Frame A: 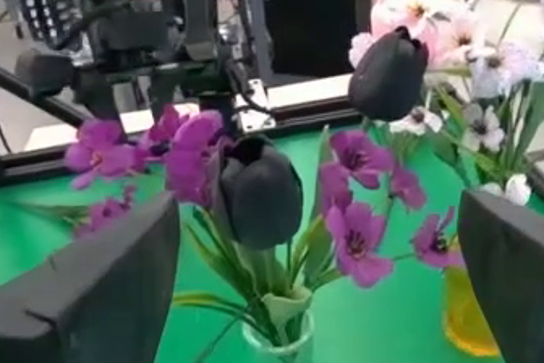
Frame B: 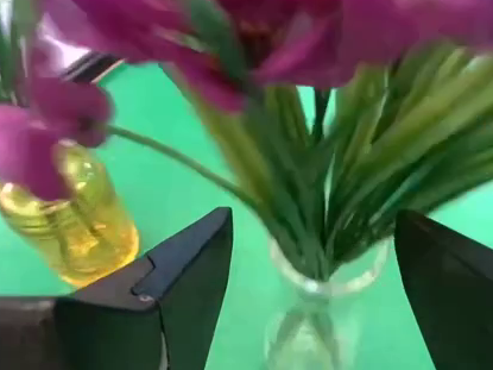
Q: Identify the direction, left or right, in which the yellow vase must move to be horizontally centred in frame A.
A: left
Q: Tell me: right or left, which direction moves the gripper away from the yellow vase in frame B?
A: right
